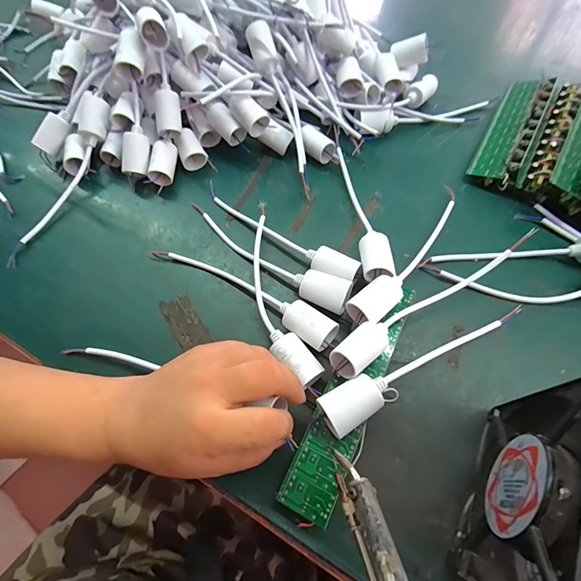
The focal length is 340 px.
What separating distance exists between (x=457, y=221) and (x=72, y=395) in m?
0.390

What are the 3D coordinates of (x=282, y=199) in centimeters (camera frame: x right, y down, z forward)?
(-0.9, -10.4, 39.3)

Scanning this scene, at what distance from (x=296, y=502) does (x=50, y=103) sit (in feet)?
1.933

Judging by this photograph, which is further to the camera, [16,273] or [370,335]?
[16,273]

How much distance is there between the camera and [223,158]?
1.398 feet

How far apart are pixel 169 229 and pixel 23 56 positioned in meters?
0.472

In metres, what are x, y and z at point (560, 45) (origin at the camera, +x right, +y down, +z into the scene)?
(0.426, -0.387, 0.539)

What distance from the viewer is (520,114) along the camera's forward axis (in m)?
0.430

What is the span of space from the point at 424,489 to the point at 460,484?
27 mm

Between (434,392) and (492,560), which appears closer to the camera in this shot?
(492,560)

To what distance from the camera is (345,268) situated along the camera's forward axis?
315 millimetres

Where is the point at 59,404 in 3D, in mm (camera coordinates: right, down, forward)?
(-156, 77, 231)

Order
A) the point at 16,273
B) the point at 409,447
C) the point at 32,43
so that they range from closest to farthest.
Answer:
1. the point at 409,447
2. the point at 16,273
3. the point at 32,43

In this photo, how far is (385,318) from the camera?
0.965 feet

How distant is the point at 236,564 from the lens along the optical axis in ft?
1.070

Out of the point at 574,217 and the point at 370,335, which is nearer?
the point at 370,335

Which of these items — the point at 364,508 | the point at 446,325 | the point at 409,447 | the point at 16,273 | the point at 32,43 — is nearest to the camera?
the point at 364,508

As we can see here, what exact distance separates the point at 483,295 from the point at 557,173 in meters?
0.153

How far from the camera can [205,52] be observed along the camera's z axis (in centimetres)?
38.3

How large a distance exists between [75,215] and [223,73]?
242 millimetres

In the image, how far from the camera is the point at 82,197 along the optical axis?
407 mm

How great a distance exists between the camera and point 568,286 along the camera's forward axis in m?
0.325

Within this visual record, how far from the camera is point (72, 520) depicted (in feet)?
1.180
